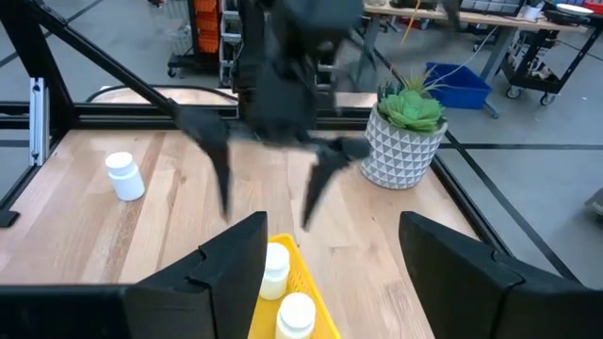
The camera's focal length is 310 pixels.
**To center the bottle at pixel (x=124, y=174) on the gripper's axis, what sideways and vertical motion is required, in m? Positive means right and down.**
[-0.275, 0.105]

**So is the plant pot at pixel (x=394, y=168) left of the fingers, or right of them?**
right

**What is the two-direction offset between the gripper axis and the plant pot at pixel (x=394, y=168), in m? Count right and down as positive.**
[0.145, 0.122]

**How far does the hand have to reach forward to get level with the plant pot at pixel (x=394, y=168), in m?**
0.397

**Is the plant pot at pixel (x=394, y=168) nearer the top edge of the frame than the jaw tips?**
yes

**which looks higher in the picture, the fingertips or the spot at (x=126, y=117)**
the spot at (x=126, y=117)

